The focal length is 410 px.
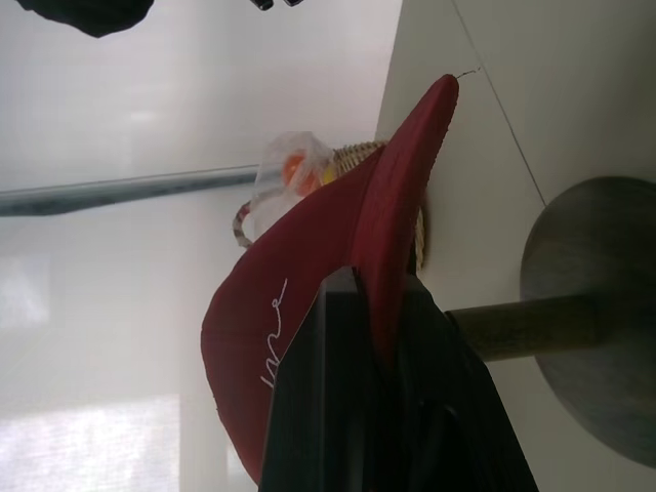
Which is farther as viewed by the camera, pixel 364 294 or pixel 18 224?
pixel 18 224

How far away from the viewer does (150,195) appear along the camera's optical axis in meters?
0.986

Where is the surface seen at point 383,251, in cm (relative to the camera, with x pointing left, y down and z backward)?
(-1.0, 0.1, -7.2)

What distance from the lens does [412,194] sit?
0.243ft

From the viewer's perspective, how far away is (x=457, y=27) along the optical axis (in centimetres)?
39.5

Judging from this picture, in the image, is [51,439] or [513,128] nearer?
[513,128]

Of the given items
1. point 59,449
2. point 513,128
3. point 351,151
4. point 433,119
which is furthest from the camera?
point 59,449

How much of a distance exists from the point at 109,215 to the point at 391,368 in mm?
1052

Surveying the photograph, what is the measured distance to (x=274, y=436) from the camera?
0.058 metres

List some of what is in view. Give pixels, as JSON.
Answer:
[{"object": "hat stand", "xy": [574, 314]}]

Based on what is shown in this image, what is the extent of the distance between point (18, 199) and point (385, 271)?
1156 mm

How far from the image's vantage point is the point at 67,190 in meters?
0.967

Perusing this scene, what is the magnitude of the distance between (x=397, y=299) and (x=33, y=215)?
1.131 metres

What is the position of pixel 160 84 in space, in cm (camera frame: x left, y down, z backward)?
(35.9, -34.9, -86.1)

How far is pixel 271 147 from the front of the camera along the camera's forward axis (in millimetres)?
628

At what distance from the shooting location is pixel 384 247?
7.3 centimetres

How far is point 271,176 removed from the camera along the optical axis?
63.3cm

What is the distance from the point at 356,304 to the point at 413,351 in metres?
0.012
